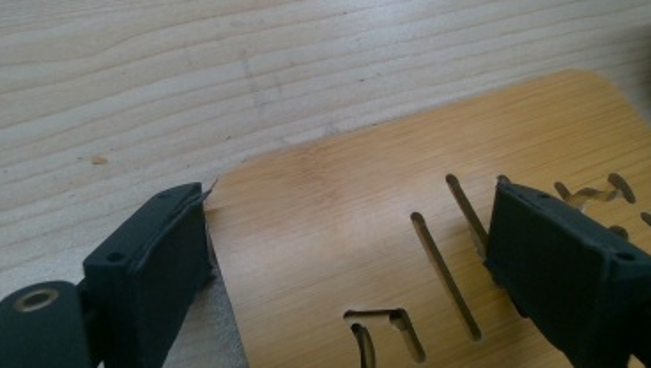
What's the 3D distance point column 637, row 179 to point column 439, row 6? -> My estimate is 9.5 centimeters.
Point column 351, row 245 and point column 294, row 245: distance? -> That's roughly 1.6 centimeters.
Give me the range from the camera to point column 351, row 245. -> Somewhere near 10.7 centimeters.
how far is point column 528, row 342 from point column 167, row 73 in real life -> ~13.3 centimeters
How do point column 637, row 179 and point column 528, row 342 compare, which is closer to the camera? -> Point column 528, row 342 is closest.
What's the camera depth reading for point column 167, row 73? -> Its depth is about 13.0 centimeters.
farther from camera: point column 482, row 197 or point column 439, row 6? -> The farther one is point column 439, row 6.
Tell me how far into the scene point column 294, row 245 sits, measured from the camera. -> Close to 10.5 centimeters.
